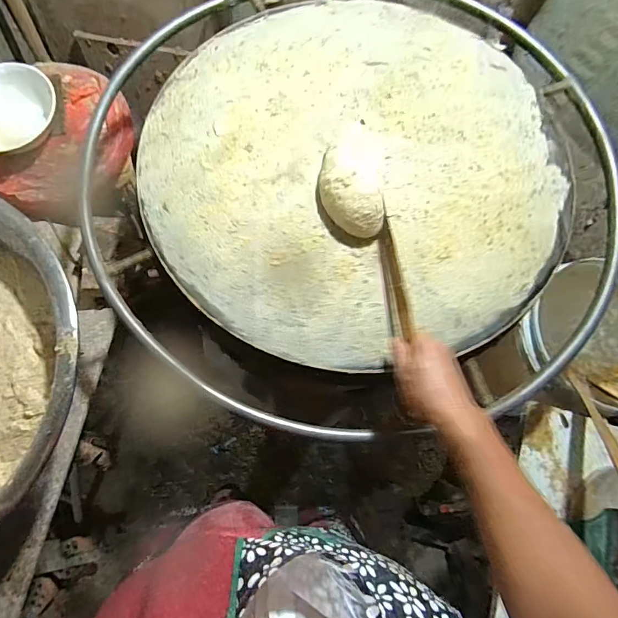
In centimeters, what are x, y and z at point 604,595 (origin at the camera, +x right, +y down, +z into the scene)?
(22.6, 22.5, 34.5)

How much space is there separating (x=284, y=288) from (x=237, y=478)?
3.039 feet

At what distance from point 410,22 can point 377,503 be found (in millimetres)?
1183

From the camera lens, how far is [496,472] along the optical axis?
404 millimetres

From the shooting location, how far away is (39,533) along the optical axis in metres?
0.603

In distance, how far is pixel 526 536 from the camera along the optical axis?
376 mm

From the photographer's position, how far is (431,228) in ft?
2.062

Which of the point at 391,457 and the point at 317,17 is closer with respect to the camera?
the point at 317,17

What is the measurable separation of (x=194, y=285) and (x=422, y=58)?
0.539 m

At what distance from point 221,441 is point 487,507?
3.431 feet

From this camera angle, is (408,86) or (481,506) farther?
(408,86)

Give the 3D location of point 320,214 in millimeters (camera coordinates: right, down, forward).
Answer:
(11, -133, 610)

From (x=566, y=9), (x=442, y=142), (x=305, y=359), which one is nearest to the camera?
(x=305, y=359)

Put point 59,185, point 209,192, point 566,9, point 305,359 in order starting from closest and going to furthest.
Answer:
point 305,359 < point 209,192 < point 59,185 < point 566,9

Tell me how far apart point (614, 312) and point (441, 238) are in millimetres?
500

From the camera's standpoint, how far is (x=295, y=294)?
1.878 ft

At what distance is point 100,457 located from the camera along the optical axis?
2.820ft

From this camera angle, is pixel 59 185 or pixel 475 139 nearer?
pixel 475 139

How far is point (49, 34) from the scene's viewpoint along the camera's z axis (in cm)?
104.7

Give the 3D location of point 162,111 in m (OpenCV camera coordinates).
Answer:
(-0.236, -0.310, 0.649)

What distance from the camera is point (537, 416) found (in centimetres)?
73.4

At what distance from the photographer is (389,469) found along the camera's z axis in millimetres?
1256

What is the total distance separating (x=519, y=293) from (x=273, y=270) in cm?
33.8
